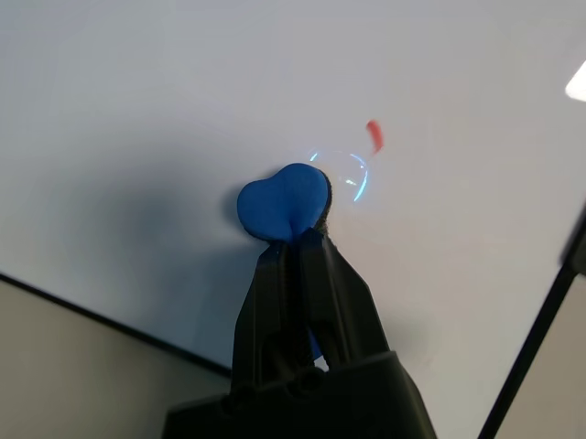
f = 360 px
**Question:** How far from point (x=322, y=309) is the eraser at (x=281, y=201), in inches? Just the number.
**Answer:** 2.1

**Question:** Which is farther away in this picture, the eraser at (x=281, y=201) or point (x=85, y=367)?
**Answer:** point (x=85, y=367)

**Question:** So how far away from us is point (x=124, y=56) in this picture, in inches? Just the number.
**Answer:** 6.2

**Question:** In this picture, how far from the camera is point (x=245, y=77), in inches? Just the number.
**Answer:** 6.0

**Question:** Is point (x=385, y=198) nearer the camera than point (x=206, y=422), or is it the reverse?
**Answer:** point (x=206, y=422)

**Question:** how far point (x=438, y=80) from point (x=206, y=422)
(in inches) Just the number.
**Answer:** 5.8

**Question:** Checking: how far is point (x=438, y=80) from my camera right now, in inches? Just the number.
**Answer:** 5.8

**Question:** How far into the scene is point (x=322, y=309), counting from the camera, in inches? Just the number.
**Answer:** 3.4

